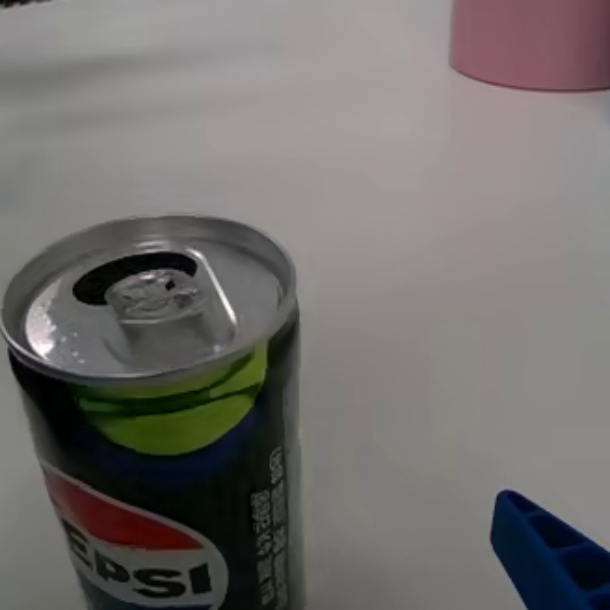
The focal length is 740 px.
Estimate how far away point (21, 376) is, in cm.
12.2
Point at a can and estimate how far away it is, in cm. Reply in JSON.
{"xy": [160, 458], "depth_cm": 11.8}
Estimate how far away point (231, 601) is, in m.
0.142
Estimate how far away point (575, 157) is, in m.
0.399
